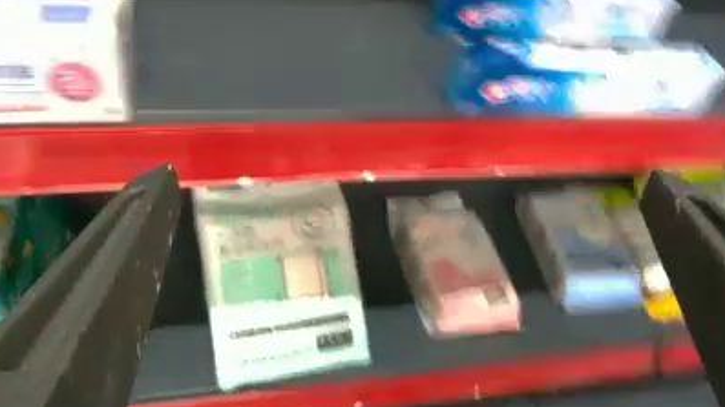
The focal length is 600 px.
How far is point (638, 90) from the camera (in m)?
0.405
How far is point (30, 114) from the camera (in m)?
0.340
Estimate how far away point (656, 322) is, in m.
0.828
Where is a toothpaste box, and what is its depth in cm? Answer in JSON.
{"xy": [514, 77], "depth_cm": 38.2}
